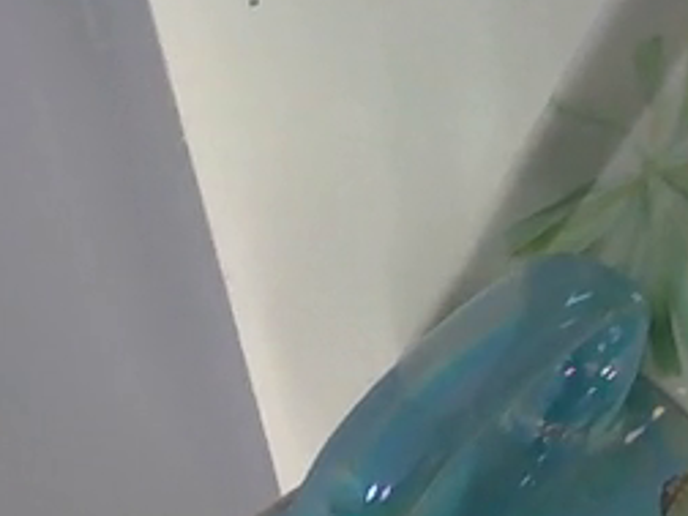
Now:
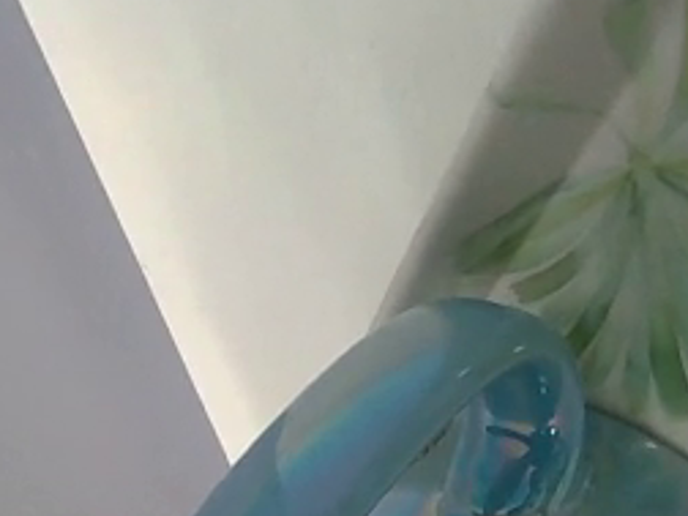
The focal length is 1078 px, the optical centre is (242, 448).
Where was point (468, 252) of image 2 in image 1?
[516, 238]
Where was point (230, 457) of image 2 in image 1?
[273, 451]
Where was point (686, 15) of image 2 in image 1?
out of view
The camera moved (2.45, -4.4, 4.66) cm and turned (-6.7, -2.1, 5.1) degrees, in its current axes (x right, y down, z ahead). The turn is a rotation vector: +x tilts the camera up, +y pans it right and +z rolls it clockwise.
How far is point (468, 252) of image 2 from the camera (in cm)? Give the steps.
Same point in image 1: (516, 238)
Lens distortion: small
Without the rotation = (516, 238) rotated by (6.7, 2.1, -5.1) degrees = (542, 74)
Disparity in y = 74 − 252 = -178 px
Pixels from centre = 74 − 448 = -374 px
Depth = (focal length × move down − pixels from centre × move ahead) / disparity = (1078 × (-4.4) − (-374) × 4.66) / (-178) = (-4743.2 − (-1742.84)) / (-178) = -3000.36 / (-178) = 16.9 cm
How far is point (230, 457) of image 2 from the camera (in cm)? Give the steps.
Same point in image 1: (273, 451)
Lens distortion: small
Without the rotation = (273, 451) rotated by (6.7, 2.1, -5.1) degrees = (307, 320)
Disparity in y = 320 − 457 = -137 px
Pixels from centre = 320 − 448 = -128 px
Depth = (focal length × move down − pixels from centre × move ahead) / disparity = (1078 × (-4.4) − (-128) × 4.66) / (-137) = (-4743.2 − (-596.48)) / (-137) = -4146.72 / (-137) = 30.3 cm
